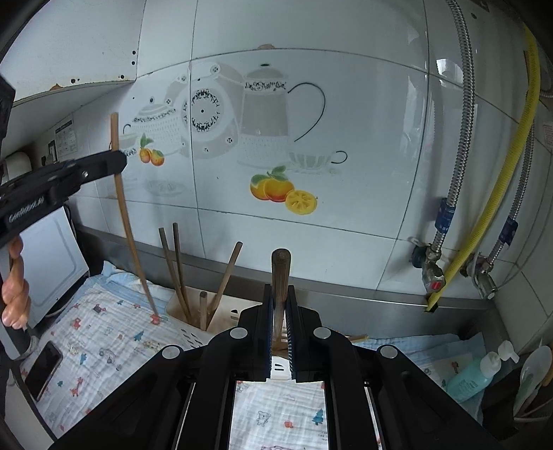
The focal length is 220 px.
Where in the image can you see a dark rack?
(498,399)

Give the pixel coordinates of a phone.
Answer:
[43, 369]

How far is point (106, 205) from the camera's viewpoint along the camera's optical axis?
0.426 metres

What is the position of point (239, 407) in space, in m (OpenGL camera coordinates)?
(-0.060, -0.287, -0.252)

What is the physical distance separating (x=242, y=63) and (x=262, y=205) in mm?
213

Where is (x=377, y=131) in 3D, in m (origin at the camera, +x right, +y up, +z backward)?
(0.128, 0.121, -0.237)

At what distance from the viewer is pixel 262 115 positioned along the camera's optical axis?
263mm

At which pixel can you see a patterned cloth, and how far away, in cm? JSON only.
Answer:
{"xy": [111, 346], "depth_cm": 30.1}

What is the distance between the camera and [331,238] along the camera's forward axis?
32.7 cm

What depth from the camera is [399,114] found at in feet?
0.715

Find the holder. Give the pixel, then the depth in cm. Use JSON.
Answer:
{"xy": [227, 320], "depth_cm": 31.6}

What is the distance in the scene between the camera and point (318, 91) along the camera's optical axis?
0.233 m

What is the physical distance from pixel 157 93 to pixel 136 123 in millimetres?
72

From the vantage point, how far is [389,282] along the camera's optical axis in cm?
33.7

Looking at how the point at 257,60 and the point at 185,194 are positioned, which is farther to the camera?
the point at 185,194

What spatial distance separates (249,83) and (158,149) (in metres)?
0.192

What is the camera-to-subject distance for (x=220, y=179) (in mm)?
323

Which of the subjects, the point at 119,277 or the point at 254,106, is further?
the point at 119,277

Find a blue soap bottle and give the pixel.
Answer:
(475,375)

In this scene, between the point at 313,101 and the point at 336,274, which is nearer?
the point at 313,101

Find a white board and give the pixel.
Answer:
(51,258)

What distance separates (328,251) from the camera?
33.8 centimetres

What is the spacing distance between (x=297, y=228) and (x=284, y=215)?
0.093 ft
